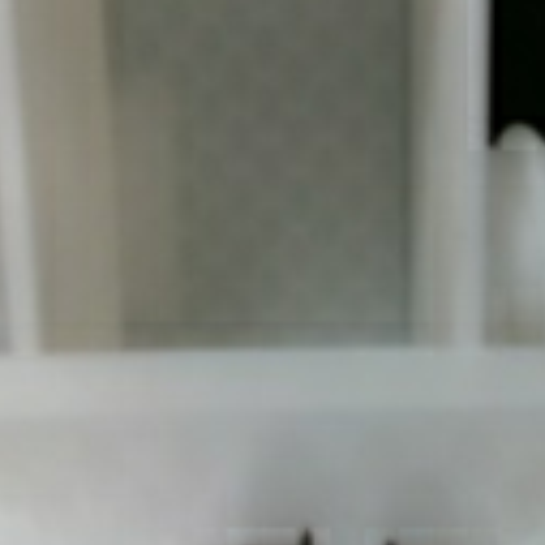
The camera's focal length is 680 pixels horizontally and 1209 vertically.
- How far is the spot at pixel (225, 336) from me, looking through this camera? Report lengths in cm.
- About 13.7cm.
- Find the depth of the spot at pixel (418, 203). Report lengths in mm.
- The depth is 129mm.
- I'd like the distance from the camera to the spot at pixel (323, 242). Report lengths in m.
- The depth is 0.133m.
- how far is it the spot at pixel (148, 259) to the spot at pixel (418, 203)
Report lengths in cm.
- I get 5.3cm.
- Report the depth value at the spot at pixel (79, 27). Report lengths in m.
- It's 0.121m away.
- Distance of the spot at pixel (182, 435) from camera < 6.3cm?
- no
